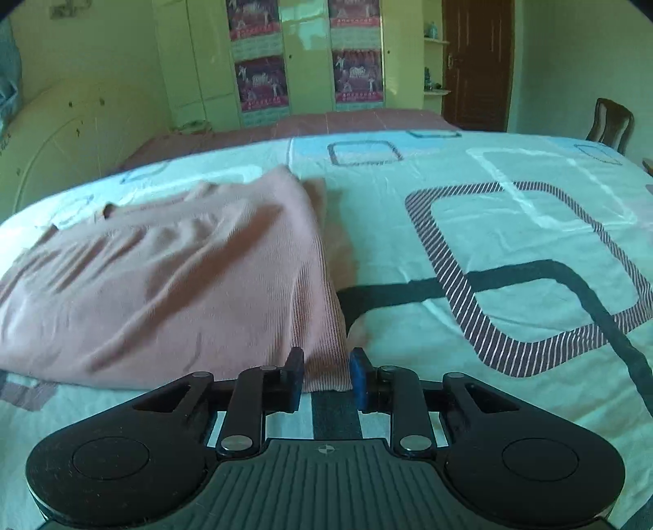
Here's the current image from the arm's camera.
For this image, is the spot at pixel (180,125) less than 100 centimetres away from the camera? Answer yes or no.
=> No
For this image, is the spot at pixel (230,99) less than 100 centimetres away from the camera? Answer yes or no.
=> No
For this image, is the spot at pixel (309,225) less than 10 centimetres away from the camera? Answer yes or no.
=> No
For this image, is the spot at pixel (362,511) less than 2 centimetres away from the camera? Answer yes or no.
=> No
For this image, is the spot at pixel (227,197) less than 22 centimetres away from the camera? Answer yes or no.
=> No
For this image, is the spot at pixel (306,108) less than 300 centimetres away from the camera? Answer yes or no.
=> Yes
